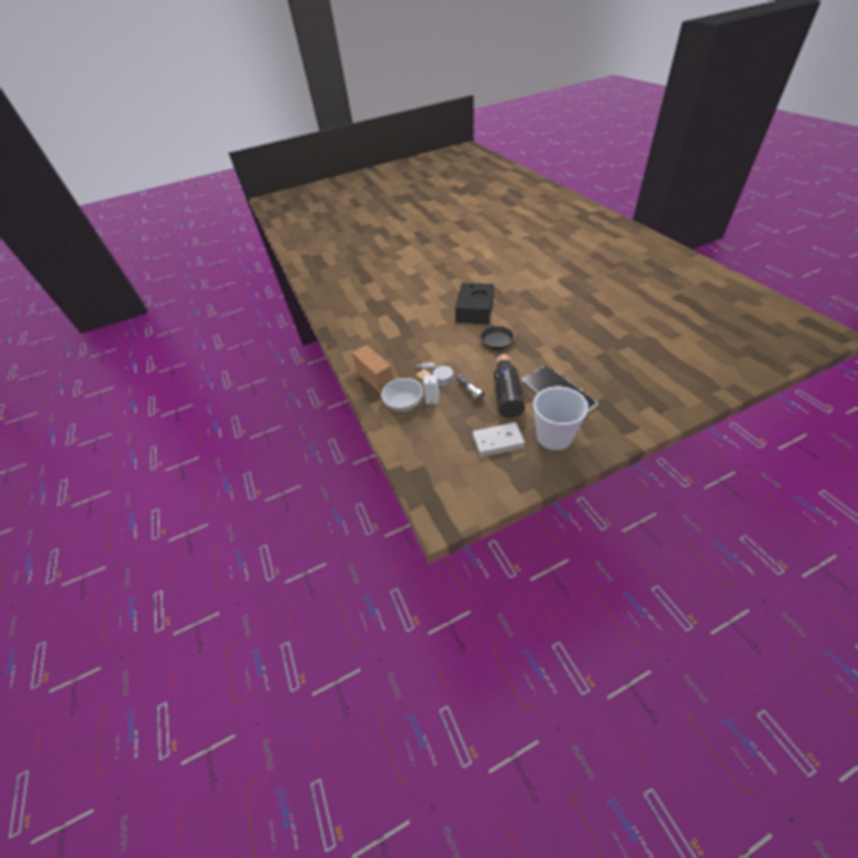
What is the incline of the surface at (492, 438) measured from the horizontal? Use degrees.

0°

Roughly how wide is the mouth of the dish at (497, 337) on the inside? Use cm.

7.1 cm

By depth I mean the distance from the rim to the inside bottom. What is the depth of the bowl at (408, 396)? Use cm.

2.5 cm

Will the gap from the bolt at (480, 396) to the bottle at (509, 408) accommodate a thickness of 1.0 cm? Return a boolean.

true

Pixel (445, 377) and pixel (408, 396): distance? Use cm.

8.4 cm

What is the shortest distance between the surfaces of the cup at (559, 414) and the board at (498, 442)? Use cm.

2.7 cm

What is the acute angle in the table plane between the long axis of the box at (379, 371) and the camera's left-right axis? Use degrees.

52°

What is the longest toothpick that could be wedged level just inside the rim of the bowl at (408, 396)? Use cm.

7.7 cm

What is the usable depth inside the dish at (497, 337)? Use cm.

1.3 cm

